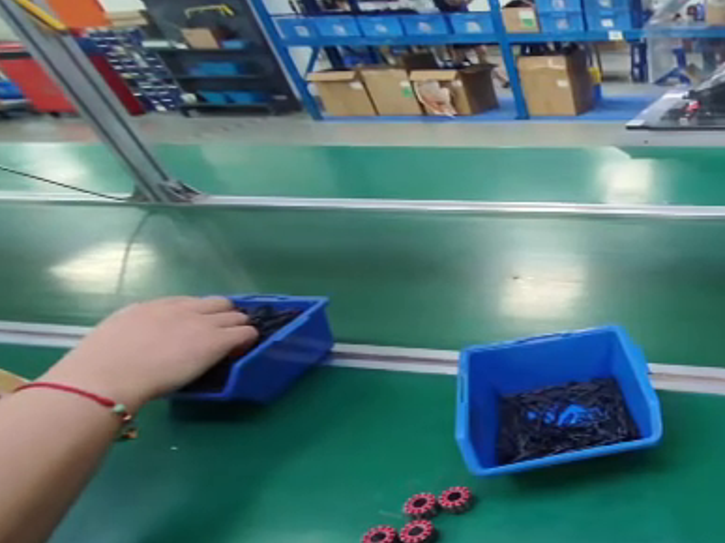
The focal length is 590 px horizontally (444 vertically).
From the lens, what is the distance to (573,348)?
43.0cm

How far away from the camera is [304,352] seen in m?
0.594

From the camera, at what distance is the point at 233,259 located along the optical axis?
1.349 meters

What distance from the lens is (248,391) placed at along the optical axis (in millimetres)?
532

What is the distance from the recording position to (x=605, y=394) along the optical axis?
420mm

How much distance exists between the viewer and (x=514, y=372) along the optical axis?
1.439 ft

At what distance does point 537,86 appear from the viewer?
444.4 cm
